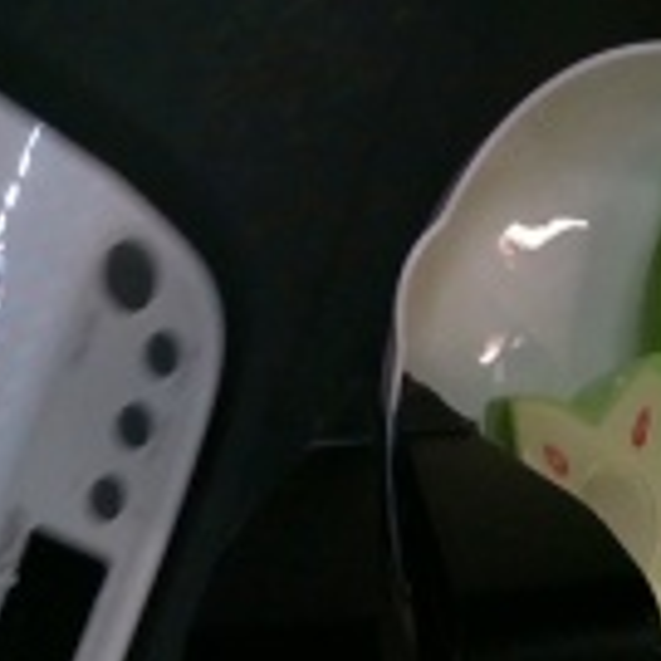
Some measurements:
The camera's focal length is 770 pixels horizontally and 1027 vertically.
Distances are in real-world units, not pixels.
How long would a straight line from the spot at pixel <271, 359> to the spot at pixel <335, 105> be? It comes to 58 millimeters.
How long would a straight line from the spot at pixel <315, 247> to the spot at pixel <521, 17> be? It comes to 80 millimeters.
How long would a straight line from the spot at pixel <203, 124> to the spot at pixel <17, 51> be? It comes to 50 millimeters.
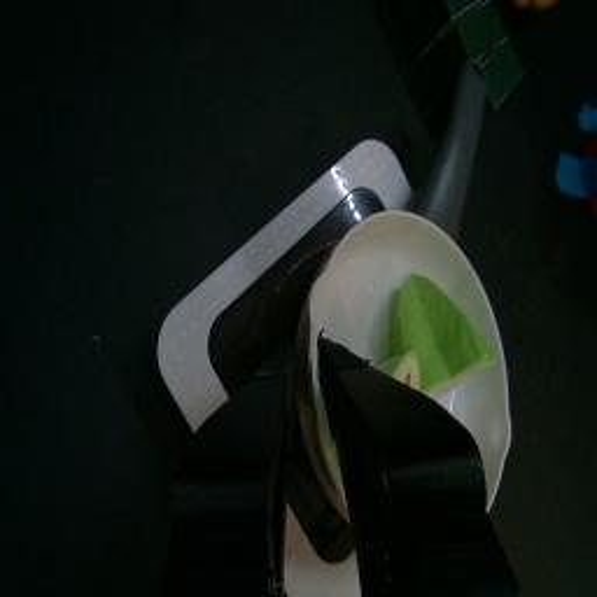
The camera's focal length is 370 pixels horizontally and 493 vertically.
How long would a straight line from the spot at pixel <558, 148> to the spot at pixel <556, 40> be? It comes to 68 millimeters.
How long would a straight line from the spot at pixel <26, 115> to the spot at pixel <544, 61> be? It comes to 364 millimeters.
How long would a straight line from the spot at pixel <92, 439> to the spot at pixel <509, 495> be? It comes to 278 millimeters.
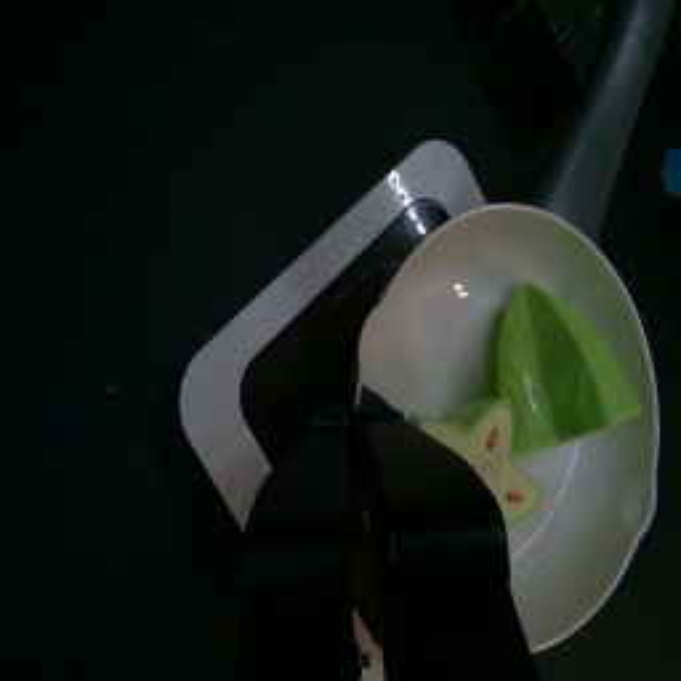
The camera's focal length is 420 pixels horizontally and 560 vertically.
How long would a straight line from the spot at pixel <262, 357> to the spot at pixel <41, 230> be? It comes to 108 millimeters.
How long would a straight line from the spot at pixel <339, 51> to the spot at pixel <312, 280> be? It comes to 102 millimeters.
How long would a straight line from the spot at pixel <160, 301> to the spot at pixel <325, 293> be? It comes to 78 millimeters.
